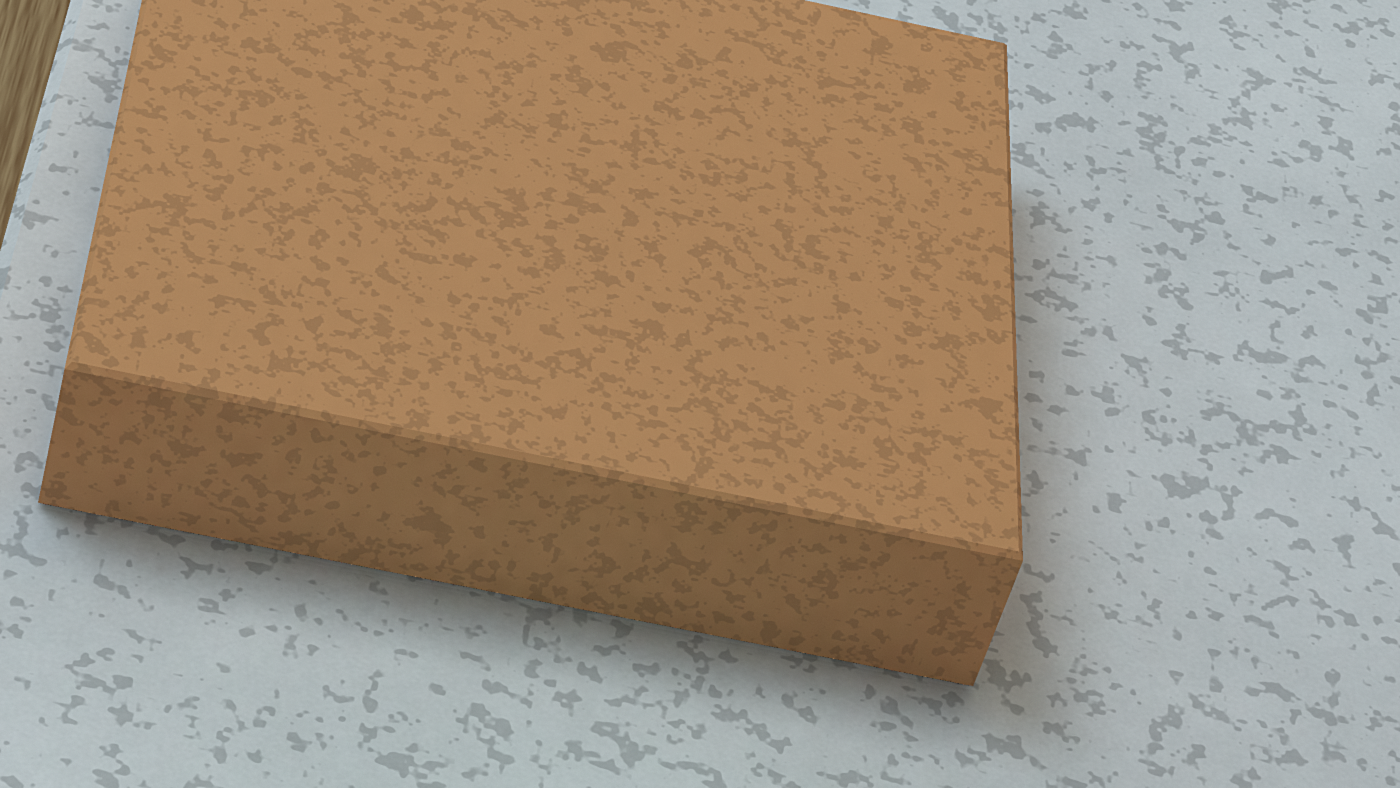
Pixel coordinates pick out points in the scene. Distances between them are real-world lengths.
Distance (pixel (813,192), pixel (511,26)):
52mm.
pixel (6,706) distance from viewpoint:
580mm.
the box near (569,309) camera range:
624mm.
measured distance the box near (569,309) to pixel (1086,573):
85mm.
